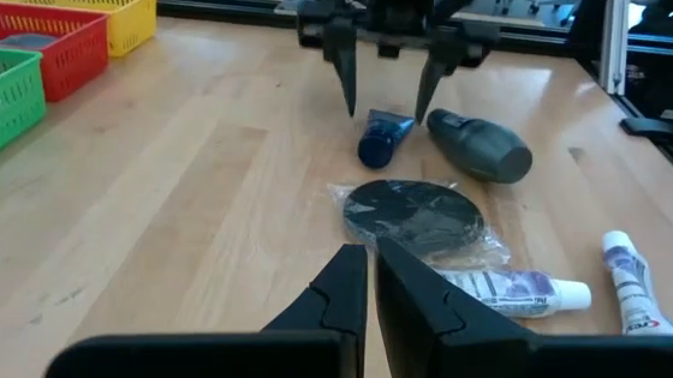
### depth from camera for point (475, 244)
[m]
0.259 metres

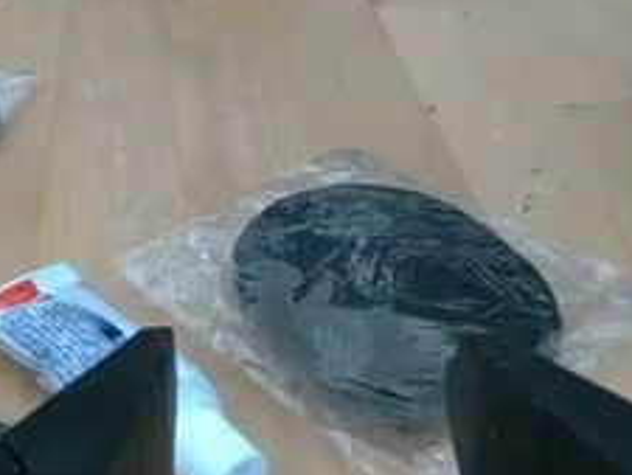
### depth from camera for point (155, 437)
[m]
0.088 metres

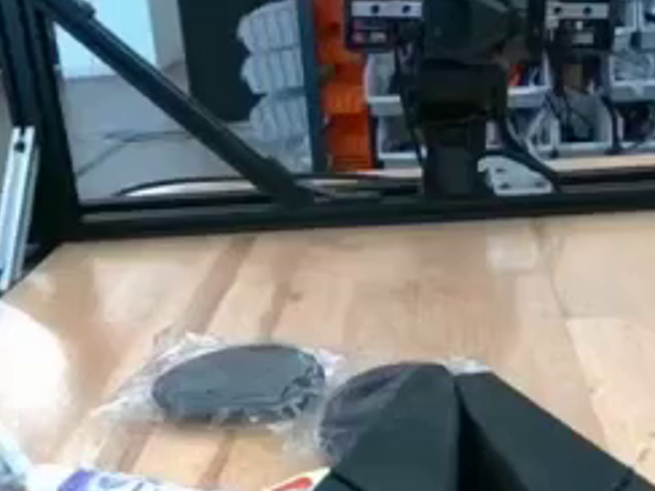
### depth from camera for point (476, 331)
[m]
0.546 metres

